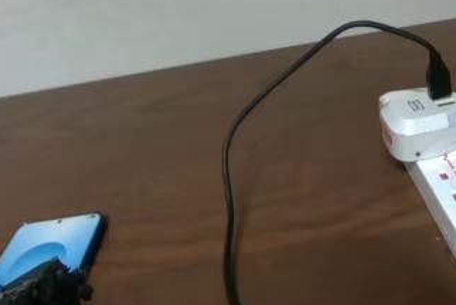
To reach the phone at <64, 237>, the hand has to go left.
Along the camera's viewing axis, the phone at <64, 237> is 34.2 cm out.
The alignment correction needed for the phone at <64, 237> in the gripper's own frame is 16.6 cm left and 15.1 cm down.
